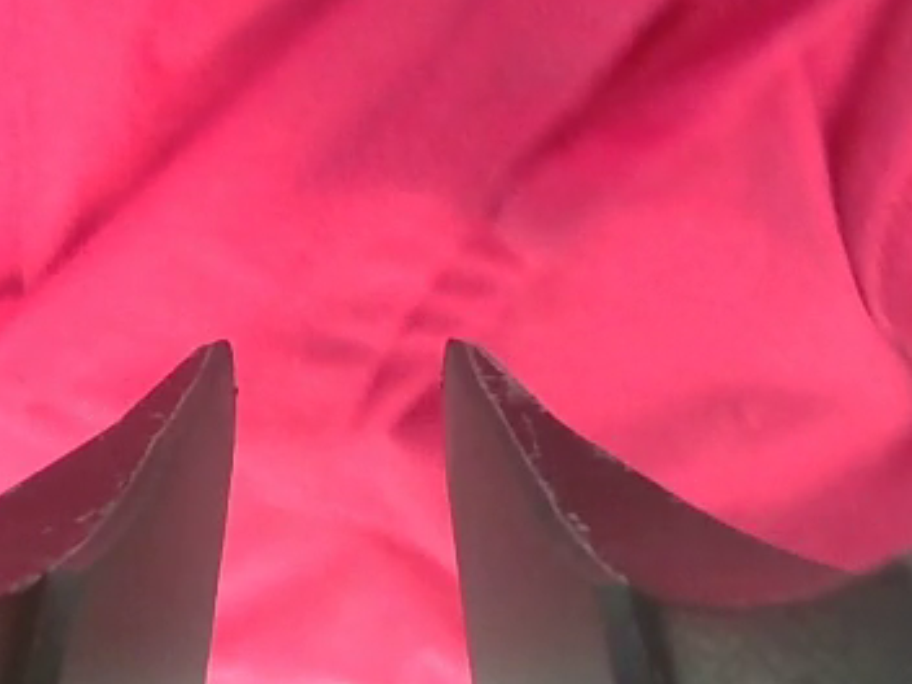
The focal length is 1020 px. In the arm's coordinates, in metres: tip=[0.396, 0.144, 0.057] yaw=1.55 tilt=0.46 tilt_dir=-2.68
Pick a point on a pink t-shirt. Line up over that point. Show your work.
Pink t-shirt: pixel (40, 1)
Going straight down, the gripper lands at: (397, 239)
Offset right in the image ≈ -0.064 m
Offset up in the image ≈ 0.041 m
Image right, in the arm's axes = (cos(yaw), sin(yaw)) = (cos(1.55), sin(1.55)) = (0.021, 1.000)
Image up, in the arm's axes = (-sin(yaw), cos(yaw)) = (-1.000, 0.021)
Move = offset right * image right + offset up * image up = -0.064 * (0.021, 1.000) + 0.041 * (-1.000, 0.021) = (-0.042, -0.063) m
New position = tip + move = (0.396, 0.144) + (-0.042, -0.063) = (0.354, 0.081) m
Length of the move = sqrt((-0.042)^2 + (-0.063)^2) = 0.076 m
Lined up before the move (within 0.02 m)? 0.076 >= 0.02, so no
